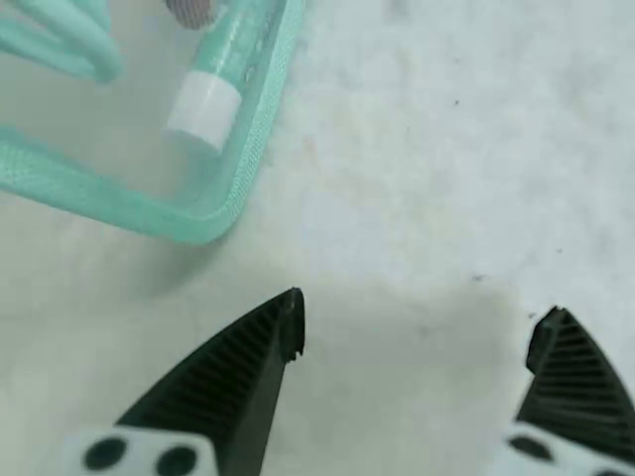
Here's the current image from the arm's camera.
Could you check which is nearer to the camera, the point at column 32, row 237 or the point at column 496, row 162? point at column 496, row 162
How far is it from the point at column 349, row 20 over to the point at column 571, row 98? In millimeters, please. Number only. 89
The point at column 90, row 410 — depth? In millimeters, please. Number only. 167
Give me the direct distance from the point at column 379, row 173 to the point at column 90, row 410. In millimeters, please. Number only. 139
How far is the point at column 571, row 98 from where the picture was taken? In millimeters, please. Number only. 157
